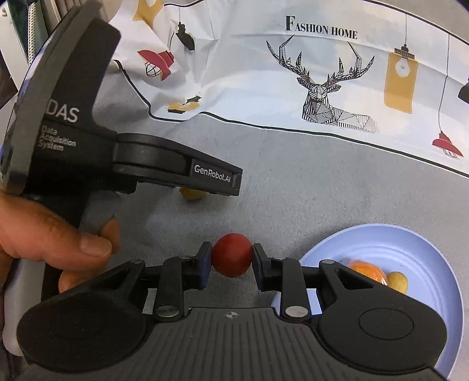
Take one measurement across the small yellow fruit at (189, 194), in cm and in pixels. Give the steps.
True span: about 2.4 cm
Endpoints: (180, 193), (202, 197)
Span in pixels = sqrt((202 - 180)^2 + (197 - 193)^2) = 22 px
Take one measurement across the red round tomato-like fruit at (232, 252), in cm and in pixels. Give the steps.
True span: about 2.9 cm
Endpoints: (225, 276), (239, 234)
Span in pixels = sqrt((239 - 225)^2 + (276 - 234)^2) = 44 px
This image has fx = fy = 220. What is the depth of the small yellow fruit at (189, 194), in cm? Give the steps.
Depth = focal length * true span / span in pixels = 220 * 2.4 / 22 = 24.0 cm
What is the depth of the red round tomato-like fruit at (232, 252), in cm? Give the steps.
Depth = focal length * true span / span in pixels = 220 * 2.9 / 44 = 14.5 cm
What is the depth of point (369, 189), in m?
0.215
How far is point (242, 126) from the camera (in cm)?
29.7
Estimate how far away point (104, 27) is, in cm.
6.2
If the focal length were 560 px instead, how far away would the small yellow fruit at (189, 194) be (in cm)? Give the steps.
Depth = focal length * true span / span in pixels = 560 * 2.4 / 22 = 61.1 cm
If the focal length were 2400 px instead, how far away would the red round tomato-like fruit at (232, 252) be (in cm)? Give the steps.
Depth = focal length * true span / span in pixels = 2400 * 2.9 / 44 = 158.2 cm
